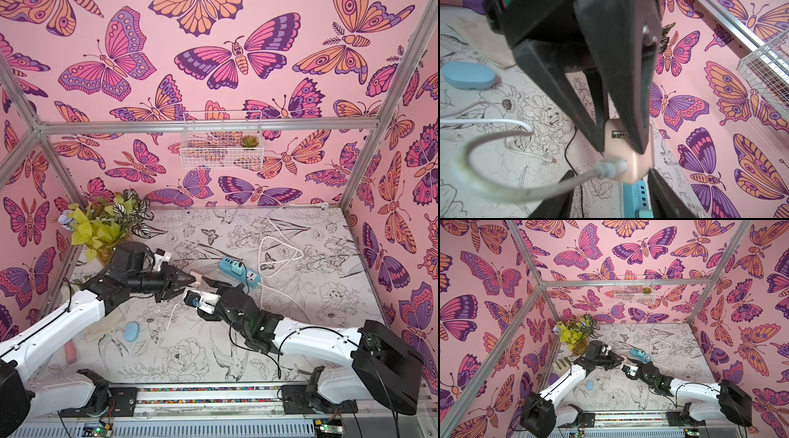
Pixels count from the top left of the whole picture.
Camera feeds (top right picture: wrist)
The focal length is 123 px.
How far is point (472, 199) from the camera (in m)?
0.158
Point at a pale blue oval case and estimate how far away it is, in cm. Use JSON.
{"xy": [468, 75], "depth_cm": 20.1}
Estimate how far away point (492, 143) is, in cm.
19.6
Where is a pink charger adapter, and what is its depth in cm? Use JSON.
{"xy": [628, 150], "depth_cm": 8.1}
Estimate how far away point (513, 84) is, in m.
0.264
